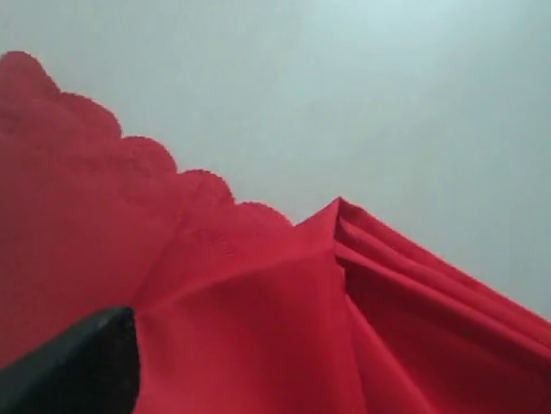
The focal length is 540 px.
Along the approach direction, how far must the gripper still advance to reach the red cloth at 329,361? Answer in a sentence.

Along where the gripper points, the separation between its tips and the red cloth at 329,361 is 87 mm.

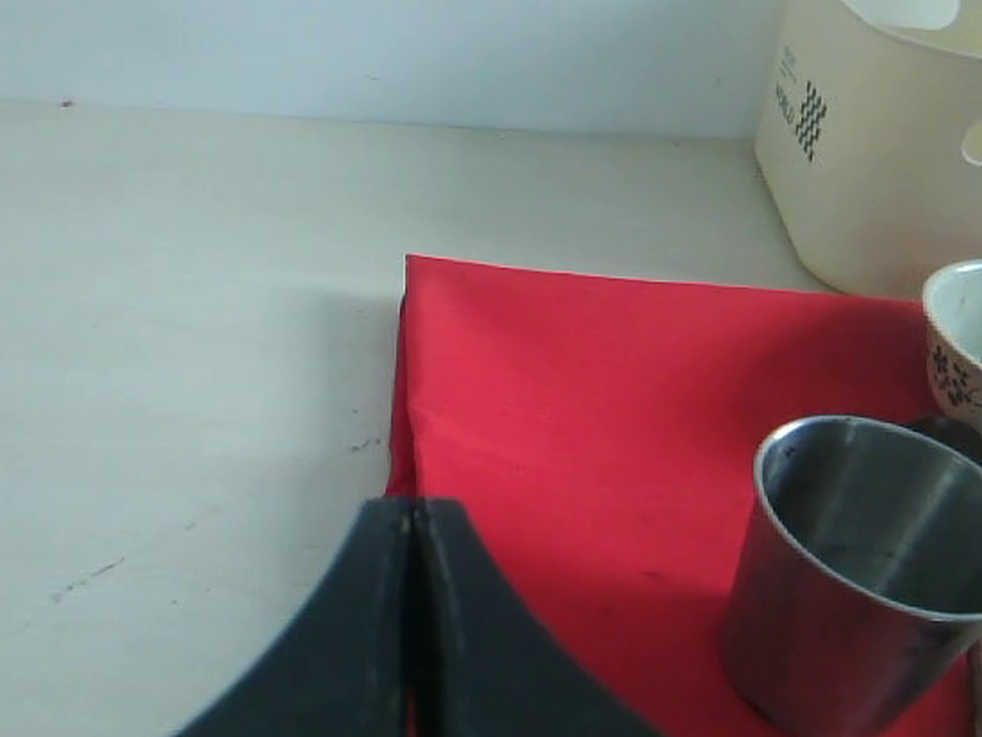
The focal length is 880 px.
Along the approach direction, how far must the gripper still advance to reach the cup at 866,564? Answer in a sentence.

Along where the gripper points, the separation between its tips and the cup at 866,564 is 151 mm.

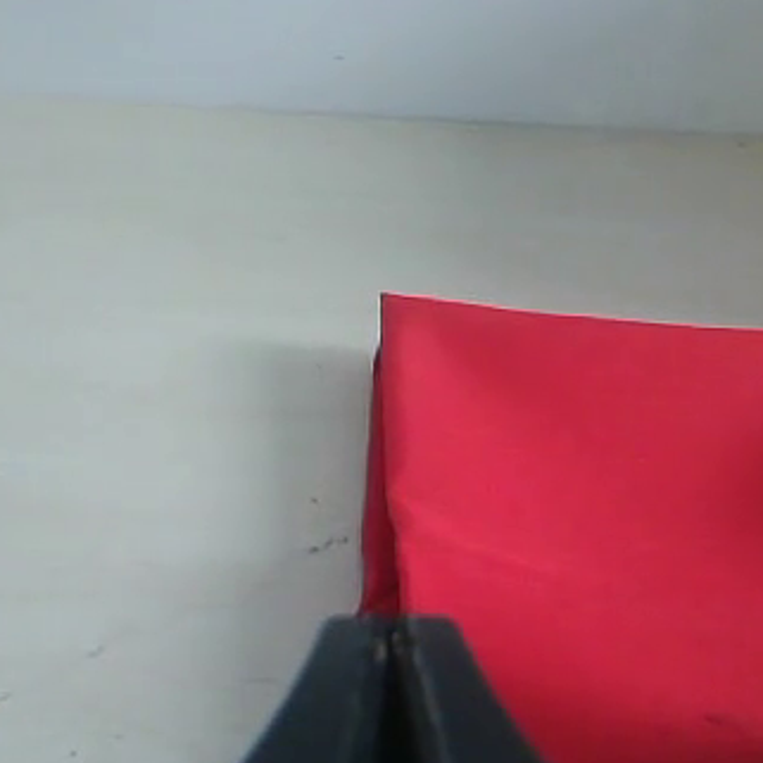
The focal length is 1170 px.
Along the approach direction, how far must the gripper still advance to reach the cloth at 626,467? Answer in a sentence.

Along where the gripper points, the separation between its tips and the cloth at 626,467 is 268 mm.

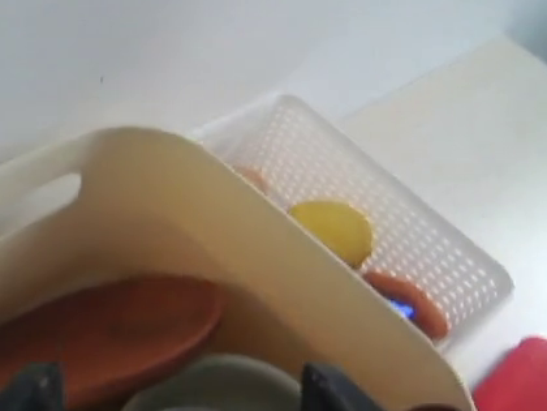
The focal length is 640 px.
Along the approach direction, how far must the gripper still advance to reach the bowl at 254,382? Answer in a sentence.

Along where the gripper points, the separation between its tips and the bowl at 254,382 is 192 mm.

